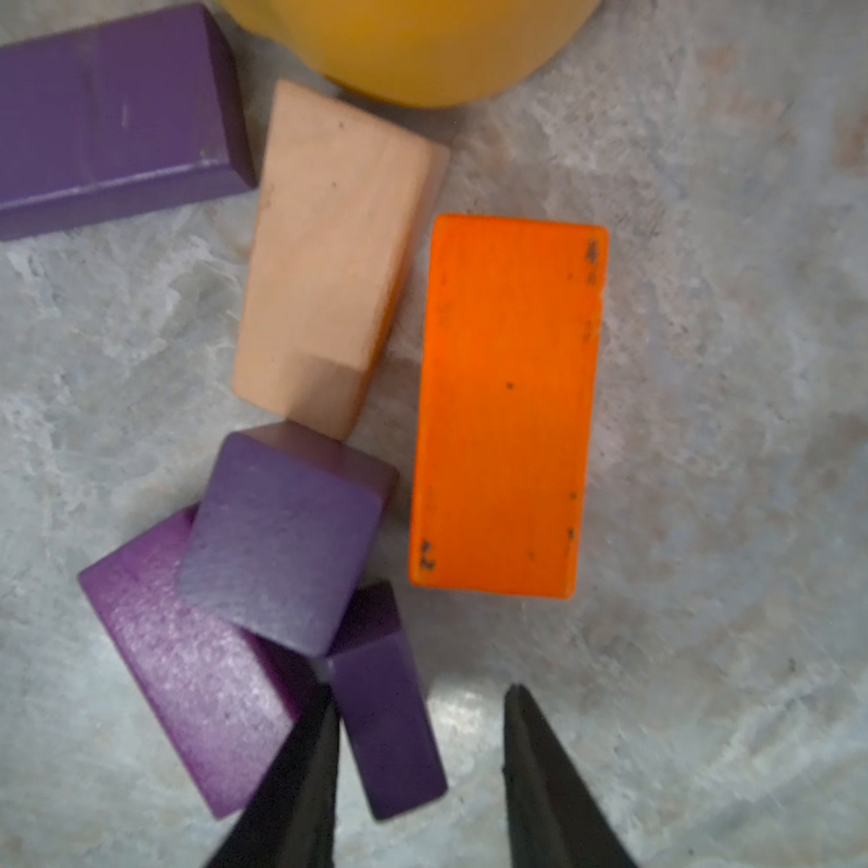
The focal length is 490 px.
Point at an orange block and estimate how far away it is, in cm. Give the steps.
Location: (511, 406)
Edges: (419, 398), (592, 414)
Apparent span = √((592 - 419)² + (414 - 398)²) = 174 px
Physical span ≈ 3.2 cm
Depth = focal length × physical span / apparent span = 490 × 3.2 / 174 = 9.0 cm
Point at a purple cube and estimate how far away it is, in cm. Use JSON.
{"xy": [283, 537], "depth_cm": 9.1}
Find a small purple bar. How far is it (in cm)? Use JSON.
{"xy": [389, 715], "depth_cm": 9.6}
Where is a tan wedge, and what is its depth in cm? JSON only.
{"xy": [330, 254], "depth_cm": 9.9}
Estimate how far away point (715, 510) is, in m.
0.12
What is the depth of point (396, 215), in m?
0.10
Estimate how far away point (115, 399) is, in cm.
12.0
